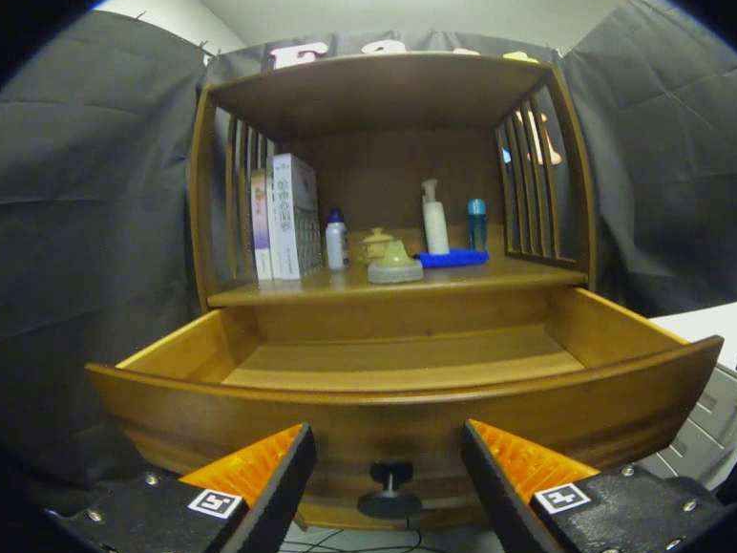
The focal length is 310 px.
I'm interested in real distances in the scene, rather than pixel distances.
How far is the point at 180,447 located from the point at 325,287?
298 mm

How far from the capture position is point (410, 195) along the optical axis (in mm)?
689

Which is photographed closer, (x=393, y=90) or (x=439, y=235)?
(x=393, y=90)

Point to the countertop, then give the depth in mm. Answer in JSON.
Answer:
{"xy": [298, 292], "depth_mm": 401}

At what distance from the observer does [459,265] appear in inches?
20.91

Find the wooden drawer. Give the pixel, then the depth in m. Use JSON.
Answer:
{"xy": [393, 416], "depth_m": 0.133}

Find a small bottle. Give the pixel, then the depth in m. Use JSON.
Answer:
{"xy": [335, 239], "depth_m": 0.584}

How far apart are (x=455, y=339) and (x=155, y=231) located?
38.33 inches

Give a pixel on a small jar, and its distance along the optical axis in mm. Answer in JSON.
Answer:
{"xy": [376, 243], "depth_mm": 589}

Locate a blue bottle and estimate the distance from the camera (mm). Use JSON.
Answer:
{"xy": [476, 224], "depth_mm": 594}

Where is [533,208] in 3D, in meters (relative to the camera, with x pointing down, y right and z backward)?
(-0.150, 0.304, -0.515)

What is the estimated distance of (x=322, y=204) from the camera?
712 mm

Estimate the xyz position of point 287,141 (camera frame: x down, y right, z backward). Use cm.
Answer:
(-38.3, -20.1, -69.0)

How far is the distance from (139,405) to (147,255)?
0.897 metres

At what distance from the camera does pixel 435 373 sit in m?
0.367

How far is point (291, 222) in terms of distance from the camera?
0.511 meters

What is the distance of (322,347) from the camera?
0.502 m

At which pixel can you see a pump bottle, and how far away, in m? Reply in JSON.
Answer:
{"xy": [435, 218], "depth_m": 0.610}

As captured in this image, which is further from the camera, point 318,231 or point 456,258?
point 318,231

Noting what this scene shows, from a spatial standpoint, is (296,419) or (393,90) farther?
(393,90)

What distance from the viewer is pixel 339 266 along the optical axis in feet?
1.953

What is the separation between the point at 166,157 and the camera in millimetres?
899

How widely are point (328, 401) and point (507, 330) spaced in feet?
1.370
